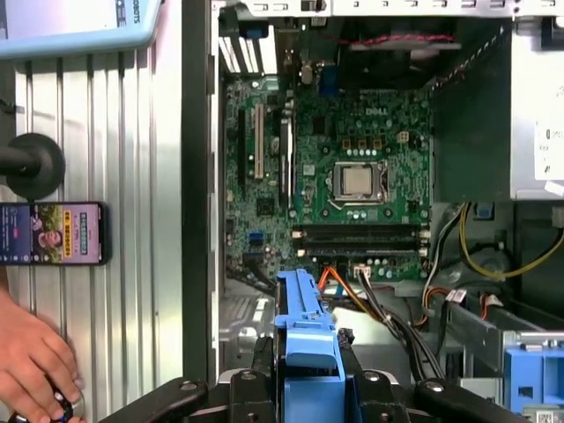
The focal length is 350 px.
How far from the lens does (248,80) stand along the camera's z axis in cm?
41.8

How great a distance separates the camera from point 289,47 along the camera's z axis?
0.34 metres

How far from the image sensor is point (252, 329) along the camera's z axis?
28.4 cm

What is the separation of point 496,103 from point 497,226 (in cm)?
18.9

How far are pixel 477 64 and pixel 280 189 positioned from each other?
0.22 metres

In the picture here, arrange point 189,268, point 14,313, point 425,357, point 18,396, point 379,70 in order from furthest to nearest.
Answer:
point 14,313 > point 18,396 > point 425,357 > point 379,70 > point 189,268

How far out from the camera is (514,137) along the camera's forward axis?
0.27m

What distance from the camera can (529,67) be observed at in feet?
0.89

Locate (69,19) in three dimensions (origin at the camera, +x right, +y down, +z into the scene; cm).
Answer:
(-25.1, -23.1, 40.6)

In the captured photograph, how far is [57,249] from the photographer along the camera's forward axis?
16.91 inches

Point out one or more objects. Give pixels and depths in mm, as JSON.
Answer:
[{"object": "phone", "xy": [54, 233], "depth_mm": 429}]

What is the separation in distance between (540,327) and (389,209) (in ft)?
0.60

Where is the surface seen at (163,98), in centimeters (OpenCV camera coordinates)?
(-15.0, -14.8, 43.7)

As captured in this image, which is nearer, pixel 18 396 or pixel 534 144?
pixel 534 144

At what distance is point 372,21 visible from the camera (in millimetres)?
267

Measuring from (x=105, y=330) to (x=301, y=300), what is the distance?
1.203 ft

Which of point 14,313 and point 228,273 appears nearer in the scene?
point 228,273

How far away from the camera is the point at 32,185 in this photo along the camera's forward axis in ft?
1.42
